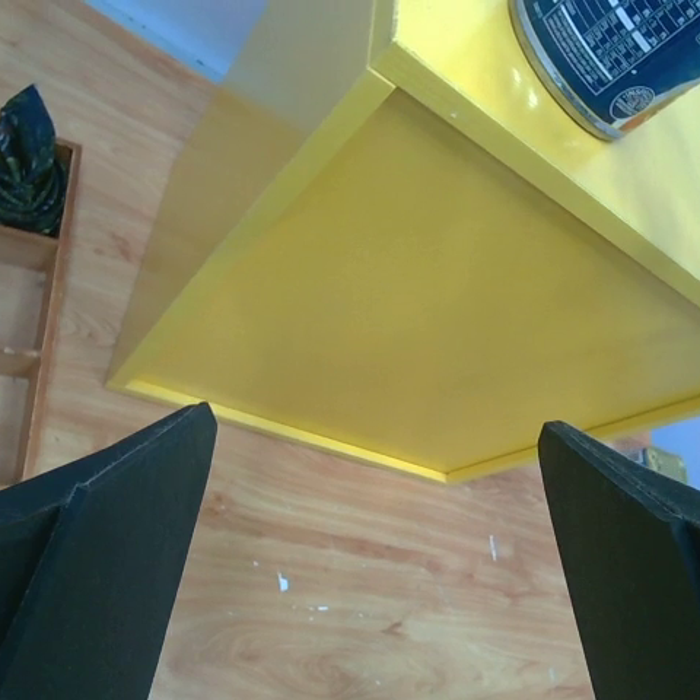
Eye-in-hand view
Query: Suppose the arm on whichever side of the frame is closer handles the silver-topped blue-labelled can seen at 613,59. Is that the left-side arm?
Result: no
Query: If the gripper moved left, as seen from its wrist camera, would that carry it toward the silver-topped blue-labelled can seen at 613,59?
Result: no
